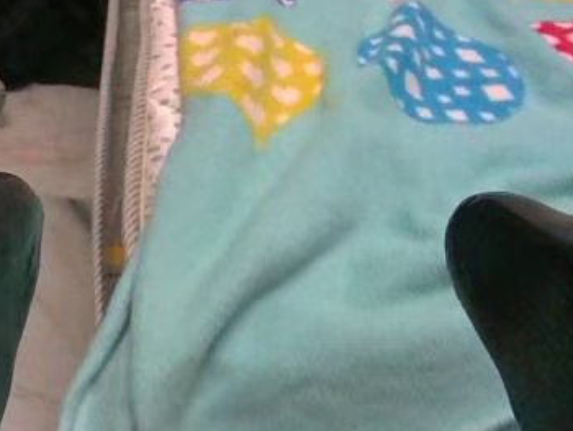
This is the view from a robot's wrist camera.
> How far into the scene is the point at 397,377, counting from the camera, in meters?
0.298
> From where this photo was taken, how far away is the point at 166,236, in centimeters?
31.7
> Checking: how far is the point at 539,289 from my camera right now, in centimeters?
8.6
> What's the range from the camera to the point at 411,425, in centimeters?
29.8
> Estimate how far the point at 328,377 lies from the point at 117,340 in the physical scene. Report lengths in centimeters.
9.2
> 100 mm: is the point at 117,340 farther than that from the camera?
Yes.
